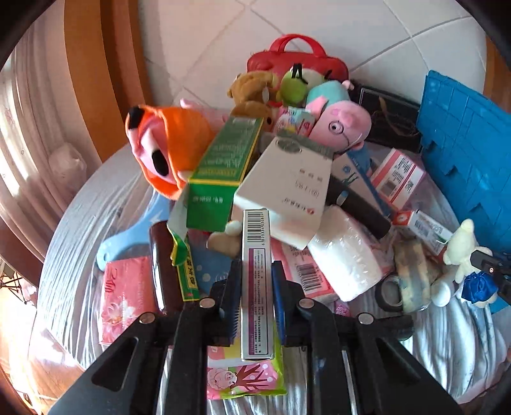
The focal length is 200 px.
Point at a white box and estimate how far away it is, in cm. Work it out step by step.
Position in the image: (288, 182)
Opposite edges: (251, 170), (324, 203)
Size in the image = sqrt((324 - 251)^2 + (203 - 170)^2) = 80 px
Actual size ≈ 7.2 cm
Distance from the camera = focal length * actual size / size in the image = 200 * 7.2 / 80 = 18.0 cm
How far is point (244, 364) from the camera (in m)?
0.152
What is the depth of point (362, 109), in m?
0.271
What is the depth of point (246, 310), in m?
0.097
